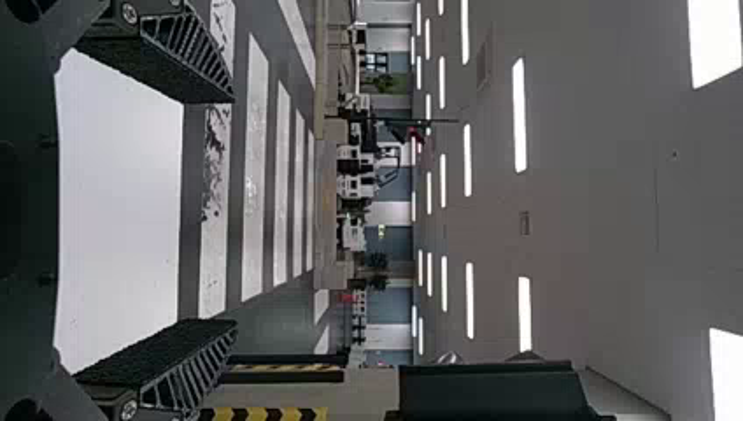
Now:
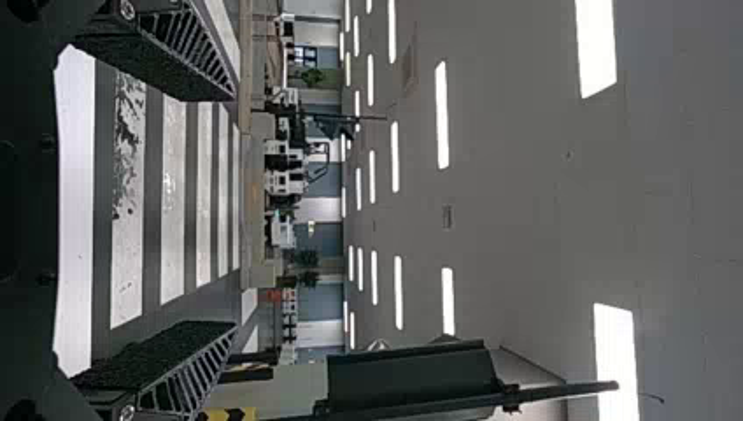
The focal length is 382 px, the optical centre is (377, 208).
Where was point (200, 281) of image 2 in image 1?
[277, 281]
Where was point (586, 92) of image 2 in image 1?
[698, 80]
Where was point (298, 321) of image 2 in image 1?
[368, 323]
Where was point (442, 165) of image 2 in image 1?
[519, 168]
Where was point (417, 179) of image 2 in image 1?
[492, 183]
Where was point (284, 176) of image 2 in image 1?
[356, 180]
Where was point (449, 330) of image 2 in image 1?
[526, 344]
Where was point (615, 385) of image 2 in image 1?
out of view
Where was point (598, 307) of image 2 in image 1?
[715, 335]
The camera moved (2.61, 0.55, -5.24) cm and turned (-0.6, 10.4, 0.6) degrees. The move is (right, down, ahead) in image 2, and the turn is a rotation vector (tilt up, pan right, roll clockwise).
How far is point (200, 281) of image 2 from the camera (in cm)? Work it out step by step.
Match in image 1: (277, 281)
Lens distortion: small
Without the rotation = (277, 281) rotated by (0.6, -10.4, -0.6) degrees = (199, 283)
Parallax in y = 283 - 281 = 2 px, too small to triangulate
Depth ~ 393.0 cm
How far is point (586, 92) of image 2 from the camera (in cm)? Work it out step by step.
Match in image 1: (698, 80)
Lens distortion: small
Without the rotation = (698, 80) rotated by (0.6, -10.4, -0.6) degrees = (594, 88)
Parallax in x = 594 - 586 = 8 px, too small to triangulate
Depth ~ 218.1 cm
